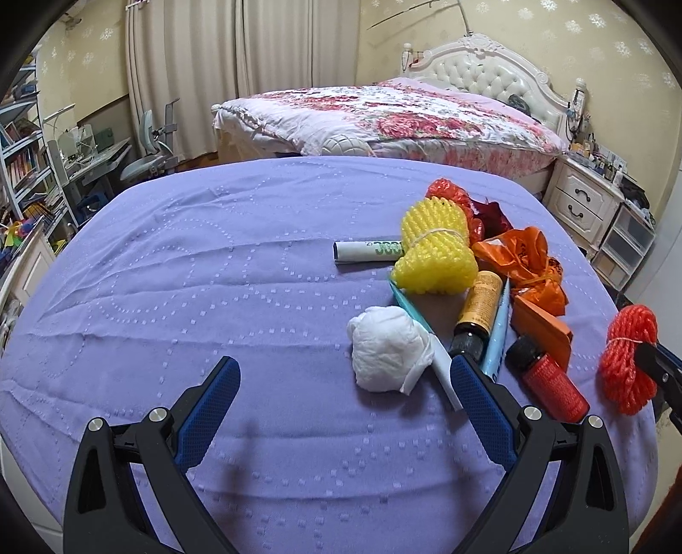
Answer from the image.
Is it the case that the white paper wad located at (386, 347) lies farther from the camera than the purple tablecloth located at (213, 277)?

No.

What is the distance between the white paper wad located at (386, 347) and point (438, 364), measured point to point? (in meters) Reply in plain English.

Straight-line distance, the white paper wad located at (386, 347) to point (438, 364): 0.033 m.

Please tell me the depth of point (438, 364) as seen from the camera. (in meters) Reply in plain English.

In camera coordinates, point (438, 364) has a depth of 0.125 m.

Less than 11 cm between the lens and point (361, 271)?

No.

